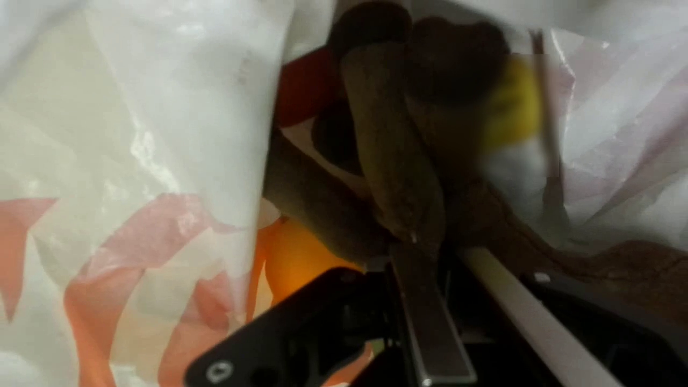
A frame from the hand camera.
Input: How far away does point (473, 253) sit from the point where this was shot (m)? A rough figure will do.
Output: 0.13 m
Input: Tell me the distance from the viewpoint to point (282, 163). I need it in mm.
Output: 148 mm
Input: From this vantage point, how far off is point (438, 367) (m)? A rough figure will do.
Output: 0.07 m
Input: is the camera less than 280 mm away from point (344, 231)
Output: yes
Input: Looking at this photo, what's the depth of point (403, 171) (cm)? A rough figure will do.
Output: 14 cm
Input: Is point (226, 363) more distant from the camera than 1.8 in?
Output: yes
